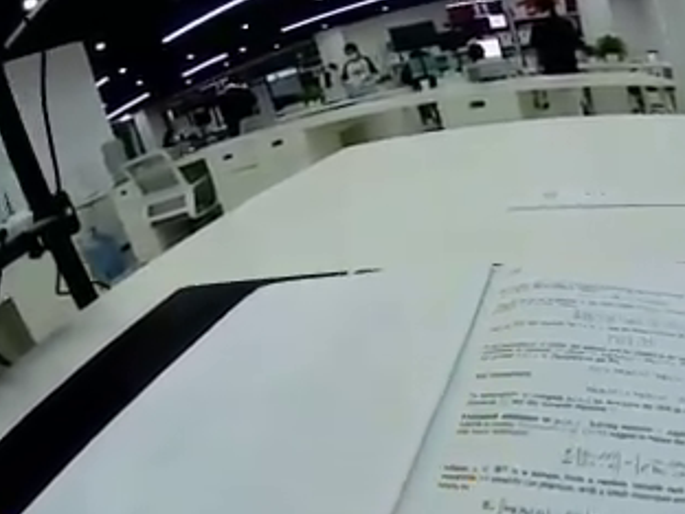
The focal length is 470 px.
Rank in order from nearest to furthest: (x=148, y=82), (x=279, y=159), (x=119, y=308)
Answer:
(x=119, y=308), (x=279, y=159), (x=148, y=82)

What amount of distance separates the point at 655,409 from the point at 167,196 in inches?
130.03

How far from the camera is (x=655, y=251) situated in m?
0.249

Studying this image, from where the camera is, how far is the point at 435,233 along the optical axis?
0.368 m

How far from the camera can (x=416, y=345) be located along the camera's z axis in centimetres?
21.0

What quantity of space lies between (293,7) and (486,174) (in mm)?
6089

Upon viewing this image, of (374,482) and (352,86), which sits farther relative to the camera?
(352,86)

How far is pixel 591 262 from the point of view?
236 millimetres

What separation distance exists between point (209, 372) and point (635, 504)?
0.222 meters

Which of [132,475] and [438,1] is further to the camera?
[438,1]

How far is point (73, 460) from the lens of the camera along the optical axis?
0.656ft

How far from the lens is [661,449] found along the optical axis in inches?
4.37

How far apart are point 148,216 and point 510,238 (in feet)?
10.600

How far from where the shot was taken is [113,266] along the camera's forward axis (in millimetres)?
3535

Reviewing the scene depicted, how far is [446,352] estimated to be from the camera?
19.7cm

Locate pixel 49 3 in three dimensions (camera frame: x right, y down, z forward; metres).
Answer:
(-2.486, -2.423, 3.071)

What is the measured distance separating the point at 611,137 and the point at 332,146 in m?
2.324

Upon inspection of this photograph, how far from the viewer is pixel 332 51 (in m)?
5.805

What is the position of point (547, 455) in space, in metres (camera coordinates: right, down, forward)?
(0.066, 0.060, 0.126)

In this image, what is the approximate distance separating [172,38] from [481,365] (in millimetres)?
6233

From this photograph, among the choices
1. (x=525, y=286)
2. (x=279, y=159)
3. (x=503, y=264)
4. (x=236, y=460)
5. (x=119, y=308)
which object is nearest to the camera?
(x=236, y=460)

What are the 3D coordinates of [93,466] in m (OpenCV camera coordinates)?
(-0.126, 0.101, 0.191)

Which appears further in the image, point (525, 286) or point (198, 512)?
point (525, 286)
